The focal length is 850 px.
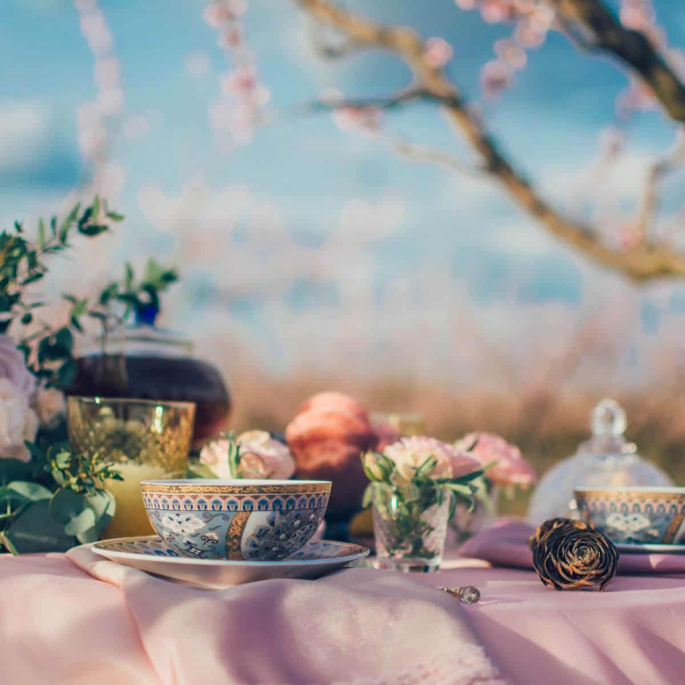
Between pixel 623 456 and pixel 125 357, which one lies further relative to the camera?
pixel 623 456

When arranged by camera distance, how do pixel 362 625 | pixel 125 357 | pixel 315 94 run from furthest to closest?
1. pixel 315 94
2. pixel 125 357
3. pixel 362 625

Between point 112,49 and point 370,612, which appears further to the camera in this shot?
point 112,49

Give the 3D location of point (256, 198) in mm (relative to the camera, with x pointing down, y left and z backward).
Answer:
(-809, 483, -4777)

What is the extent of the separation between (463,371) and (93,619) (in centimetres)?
385

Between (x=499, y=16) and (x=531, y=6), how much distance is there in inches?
13.2

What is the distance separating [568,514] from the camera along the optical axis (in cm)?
114

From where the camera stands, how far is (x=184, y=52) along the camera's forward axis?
16.0 feet

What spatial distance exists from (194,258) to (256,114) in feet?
3.32

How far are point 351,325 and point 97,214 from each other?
3387mm

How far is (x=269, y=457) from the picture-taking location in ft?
2.97

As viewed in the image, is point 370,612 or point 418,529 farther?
point 418,529

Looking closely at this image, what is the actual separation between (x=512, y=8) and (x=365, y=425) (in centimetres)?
328

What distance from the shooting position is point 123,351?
1065mm

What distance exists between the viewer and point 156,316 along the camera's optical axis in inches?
44.3

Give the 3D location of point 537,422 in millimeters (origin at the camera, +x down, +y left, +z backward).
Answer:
(418, -1011, -4406)

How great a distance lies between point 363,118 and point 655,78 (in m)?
2.74

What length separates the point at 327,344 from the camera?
4320mm

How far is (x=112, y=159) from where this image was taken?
4332mm

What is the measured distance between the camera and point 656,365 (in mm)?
4422

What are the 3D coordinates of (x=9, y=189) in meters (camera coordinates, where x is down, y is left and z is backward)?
(-0.78, 1.69, -4.31)

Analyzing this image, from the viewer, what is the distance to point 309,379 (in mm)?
4215

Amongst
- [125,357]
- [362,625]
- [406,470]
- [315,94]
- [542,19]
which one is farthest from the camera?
[315,94]
